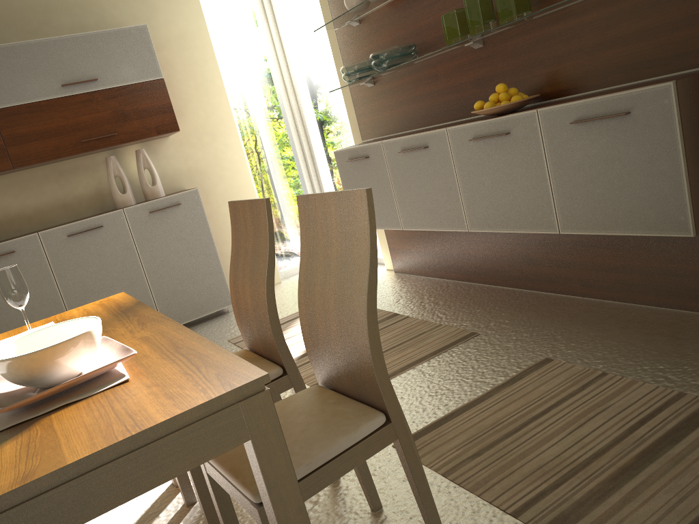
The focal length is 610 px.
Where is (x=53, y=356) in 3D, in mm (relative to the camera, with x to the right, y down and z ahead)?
(-588, 188, 1204)

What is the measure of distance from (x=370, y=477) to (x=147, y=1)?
424 cm

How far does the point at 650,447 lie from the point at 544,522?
456 millimetres

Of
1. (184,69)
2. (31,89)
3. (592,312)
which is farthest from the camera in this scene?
(184,69)

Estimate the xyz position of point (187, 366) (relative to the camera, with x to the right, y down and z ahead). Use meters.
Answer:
(-0.33, 0.21, 1.22)

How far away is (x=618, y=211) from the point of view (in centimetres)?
246

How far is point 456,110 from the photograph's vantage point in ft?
11.7

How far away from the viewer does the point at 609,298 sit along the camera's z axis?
3.07 m

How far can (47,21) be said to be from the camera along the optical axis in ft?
14.3

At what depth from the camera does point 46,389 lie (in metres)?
1.27

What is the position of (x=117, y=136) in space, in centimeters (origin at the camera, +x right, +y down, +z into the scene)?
(-166, -90, 434)

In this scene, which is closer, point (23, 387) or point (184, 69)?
point (23, 387)

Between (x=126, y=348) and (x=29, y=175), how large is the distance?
3.64 meters

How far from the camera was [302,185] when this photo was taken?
5599 mm

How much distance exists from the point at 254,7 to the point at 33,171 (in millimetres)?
2312

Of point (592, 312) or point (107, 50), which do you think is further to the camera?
point (107, 50)

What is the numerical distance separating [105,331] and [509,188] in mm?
1978

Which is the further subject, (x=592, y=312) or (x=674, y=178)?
(x=592, y=312)

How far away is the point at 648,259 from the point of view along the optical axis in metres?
2.81

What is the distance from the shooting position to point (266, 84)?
17.6 feet

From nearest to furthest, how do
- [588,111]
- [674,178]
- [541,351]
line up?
1. [674,178]
2. [588,111]
3. [541,351]

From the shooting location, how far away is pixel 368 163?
12.8 ft

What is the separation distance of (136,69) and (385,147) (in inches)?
79.2
